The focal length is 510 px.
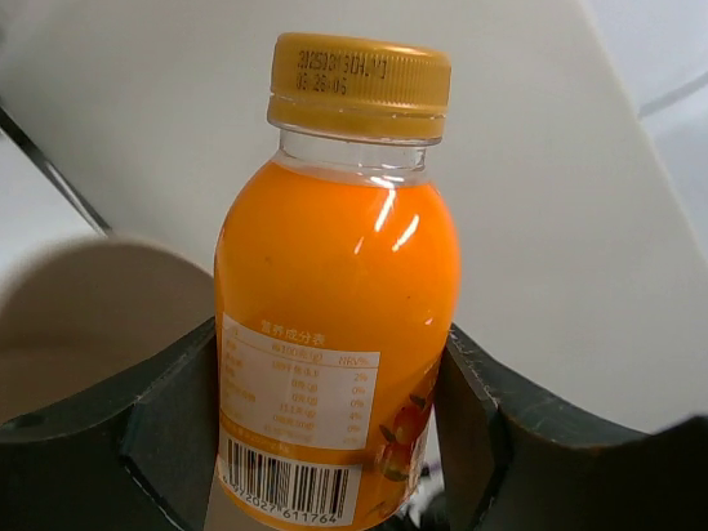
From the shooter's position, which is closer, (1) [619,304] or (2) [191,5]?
(2) [191,5]

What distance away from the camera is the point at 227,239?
0.349ft

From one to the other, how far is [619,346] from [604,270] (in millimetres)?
114

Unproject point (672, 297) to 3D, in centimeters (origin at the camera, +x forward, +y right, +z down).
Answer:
(60.9, 38.4, 3.8)

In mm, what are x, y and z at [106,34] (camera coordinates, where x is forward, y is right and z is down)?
(561, -277, -259)

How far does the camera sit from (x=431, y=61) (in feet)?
0.311

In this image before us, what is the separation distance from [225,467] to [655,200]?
23.08 inches

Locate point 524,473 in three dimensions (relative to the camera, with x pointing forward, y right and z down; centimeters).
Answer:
(6.8, 2.3, 2.8)

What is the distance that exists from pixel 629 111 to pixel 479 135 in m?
0.154

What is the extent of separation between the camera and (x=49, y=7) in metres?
0.537

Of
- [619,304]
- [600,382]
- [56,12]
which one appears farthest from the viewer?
[600,382]

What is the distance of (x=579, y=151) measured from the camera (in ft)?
1.804

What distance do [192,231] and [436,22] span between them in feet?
1.256

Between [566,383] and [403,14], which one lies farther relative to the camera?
[566,383]

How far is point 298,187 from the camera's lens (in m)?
0.099

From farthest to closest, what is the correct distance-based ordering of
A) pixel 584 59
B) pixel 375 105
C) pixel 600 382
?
pixel 600 382 → pixel 584 59 → pixel 375 105

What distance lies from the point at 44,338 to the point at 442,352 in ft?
0.787

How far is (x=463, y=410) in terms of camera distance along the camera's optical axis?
103 mm

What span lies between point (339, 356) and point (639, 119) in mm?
555

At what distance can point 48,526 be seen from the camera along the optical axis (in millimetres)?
60

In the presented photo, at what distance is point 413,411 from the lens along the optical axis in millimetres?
113

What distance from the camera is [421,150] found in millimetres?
104

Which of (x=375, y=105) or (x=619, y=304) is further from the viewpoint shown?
(x=619, y=304)
